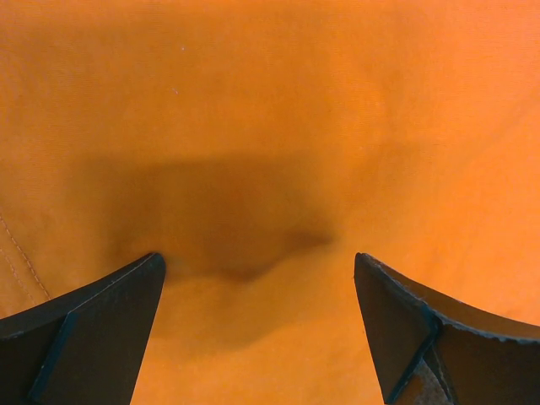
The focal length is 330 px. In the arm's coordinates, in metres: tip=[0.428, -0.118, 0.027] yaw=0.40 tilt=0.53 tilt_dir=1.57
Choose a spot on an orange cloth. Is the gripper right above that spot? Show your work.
Orange cloth: pixel (259, 143)
Spot straight below the gripper: (253, 250)
Error right in the image ≈ 0.003 m
Error up in the image ≈ 0.051 m
Image right, in the arm's axes = (cos(yaw), sin(yaw)) = (cos(0.40), sin(0.40)) = (0.921, 0.389)
Image up, in the arm's axes = (-sin(yaw), cos(yaw)) = (-0.389, 0.921)
Move = error right × image right + error up × image up = 0.003 × (0.921, 0.389) + 0.051 × (-0.389, 0.921) = (-0.017, 0.048) m
Goal = tip + move = (0.428, -0.118) + (-0.017, 0.048) = (0.411, -0.070) m
Distance to move = √((-0.017)² + 0.048²) = 0.051 m
Lined up (within 0.02 m)? 0.051 ≥ 0.02, so no
